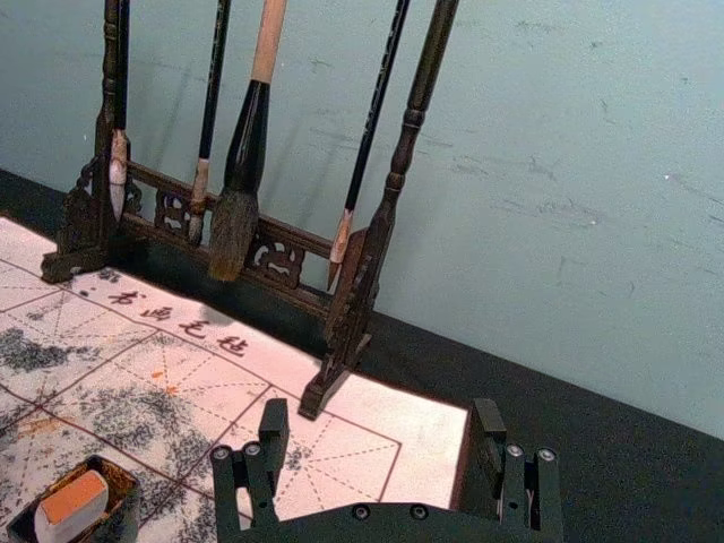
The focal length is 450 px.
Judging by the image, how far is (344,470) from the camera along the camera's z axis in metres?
0.272

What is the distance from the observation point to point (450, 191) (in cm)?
41.1

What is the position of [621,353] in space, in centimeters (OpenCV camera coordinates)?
(24.2, 7.6, 40.8)

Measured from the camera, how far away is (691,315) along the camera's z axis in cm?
38.1

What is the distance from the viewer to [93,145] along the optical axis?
51.2cm

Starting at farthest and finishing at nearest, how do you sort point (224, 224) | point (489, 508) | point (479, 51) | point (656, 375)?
point (656, 375) > point (479, 51) > point (224, 224) > point (489, 508)

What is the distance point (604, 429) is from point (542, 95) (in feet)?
0.931

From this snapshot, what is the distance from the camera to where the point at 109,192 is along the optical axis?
0.368m

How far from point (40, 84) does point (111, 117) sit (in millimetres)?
249

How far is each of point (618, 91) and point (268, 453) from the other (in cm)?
37.2

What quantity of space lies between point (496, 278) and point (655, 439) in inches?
7.47

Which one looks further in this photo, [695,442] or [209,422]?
[695,442]

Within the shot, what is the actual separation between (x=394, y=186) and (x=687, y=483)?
0.317 metres

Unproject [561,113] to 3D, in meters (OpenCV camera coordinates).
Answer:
(0.167, -0.130, 0.365)

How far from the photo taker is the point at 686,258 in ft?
1.212

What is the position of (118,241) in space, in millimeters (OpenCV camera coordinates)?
(-224, -28, 412)

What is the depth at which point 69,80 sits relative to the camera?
493 mm

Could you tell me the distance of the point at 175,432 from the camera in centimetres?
26.5

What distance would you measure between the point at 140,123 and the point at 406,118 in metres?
0.352

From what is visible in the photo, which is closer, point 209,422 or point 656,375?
point 209,422

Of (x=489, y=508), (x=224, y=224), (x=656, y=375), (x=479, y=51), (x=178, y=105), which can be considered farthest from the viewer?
(x=178, y=105)

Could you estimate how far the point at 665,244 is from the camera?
14.61 inches

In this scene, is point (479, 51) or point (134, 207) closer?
point (479, 51)
